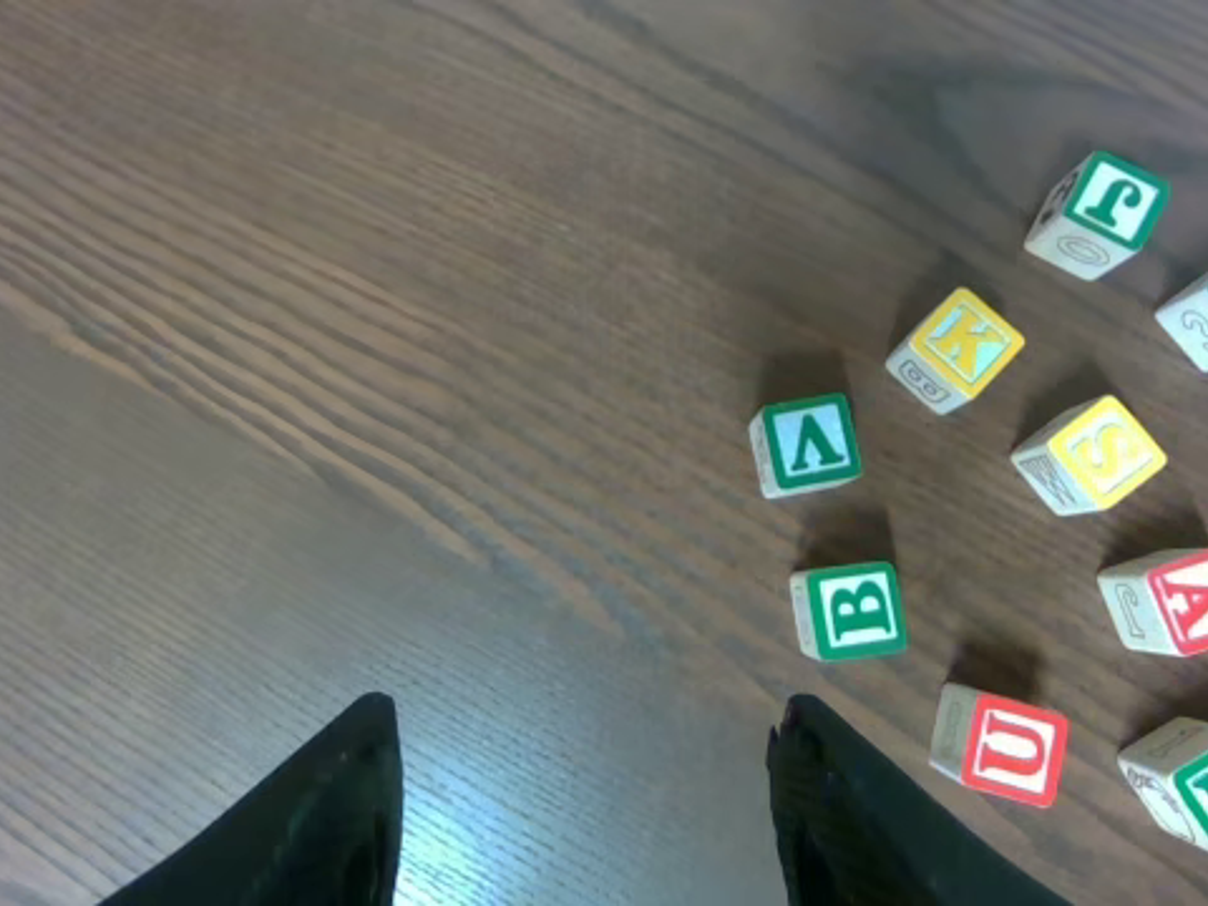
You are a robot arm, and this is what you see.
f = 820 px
(1) From the camera's view, would pushing the yellow block at (x=1108, y=451) on its right side make it slide toward the pale block at (x=801, y=431)? Answer in JSON.
Solution: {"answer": "yes"}
(2) If one person said the pale block at (x=801, y=431) is left of the yellow block at (x=1108, y=451) and another said the yellow block at (x=1108, y=451) is left of the pale block at (x=801, y=431), which claim would be wrong, the second claim or the first claim? Answer in JSON.
Solution: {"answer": "the second claim"}
(3) Is the right half of the image free of the cube at (x=1196, y=771)? Answer in JSON.
Solution: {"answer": "no"}
(4) If you convert top-origin pixel y to y-up coordinates using y' = height - y, which has the smaller y', the cube at (x=1196, y=771) or the yellow block at (x=1108, y=451)? Answer in JSON.
Solution: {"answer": "the cube"}
